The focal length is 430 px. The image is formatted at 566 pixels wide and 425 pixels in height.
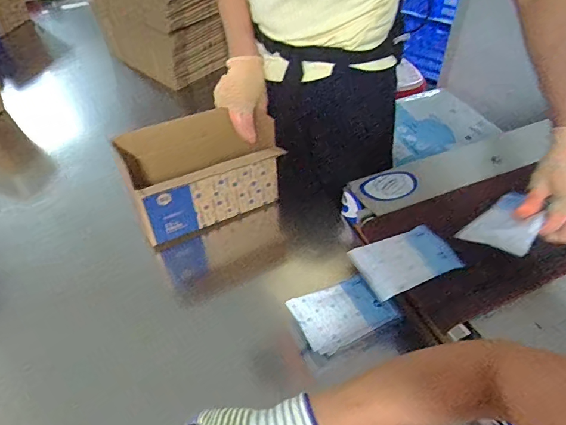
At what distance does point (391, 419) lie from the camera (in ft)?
1.391

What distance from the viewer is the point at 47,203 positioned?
1206 millimetres

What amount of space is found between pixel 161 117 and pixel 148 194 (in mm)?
723

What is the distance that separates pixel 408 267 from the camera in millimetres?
600

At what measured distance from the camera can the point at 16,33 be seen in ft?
4.655

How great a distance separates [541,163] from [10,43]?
157.3 centimetres

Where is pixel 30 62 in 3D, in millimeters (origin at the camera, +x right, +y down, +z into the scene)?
(-857, -508, 1472)

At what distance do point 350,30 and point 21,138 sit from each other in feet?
2.897

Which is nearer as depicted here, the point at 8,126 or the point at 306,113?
the point at 306,113

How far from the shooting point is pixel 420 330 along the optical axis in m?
0.640

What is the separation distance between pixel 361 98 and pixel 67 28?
1.693 metres

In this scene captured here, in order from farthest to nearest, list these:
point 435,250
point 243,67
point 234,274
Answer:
point 234,274 → point 243,67 → point 435,250

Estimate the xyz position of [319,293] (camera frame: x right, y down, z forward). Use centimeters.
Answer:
(5.3, 11.7, 62.6)

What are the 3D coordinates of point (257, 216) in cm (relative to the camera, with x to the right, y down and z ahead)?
(-4.9, 0.7, 82.3)

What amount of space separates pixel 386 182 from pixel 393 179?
1.3 cm

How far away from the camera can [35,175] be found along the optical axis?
116.6cm

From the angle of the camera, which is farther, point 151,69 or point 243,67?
point 151,69

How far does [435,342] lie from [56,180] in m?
1.040

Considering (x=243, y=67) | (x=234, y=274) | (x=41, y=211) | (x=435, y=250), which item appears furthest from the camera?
(x=41, y=211)

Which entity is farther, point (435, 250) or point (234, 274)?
point (234, 274)

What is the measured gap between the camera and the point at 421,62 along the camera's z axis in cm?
241.0

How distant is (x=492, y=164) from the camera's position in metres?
0.804

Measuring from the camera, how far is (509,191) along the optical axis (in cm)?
63.5
